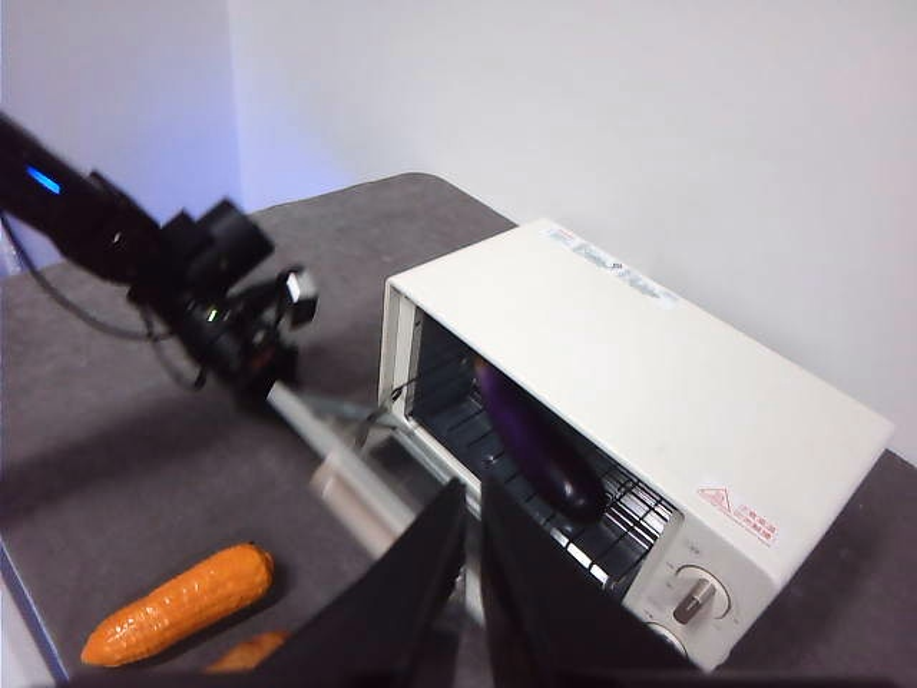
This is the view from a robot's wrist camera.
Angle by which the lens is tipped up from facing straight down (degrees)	50
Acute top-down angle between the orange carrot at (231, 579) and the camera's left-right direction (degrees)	37
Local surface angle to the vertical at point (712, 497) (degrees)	89
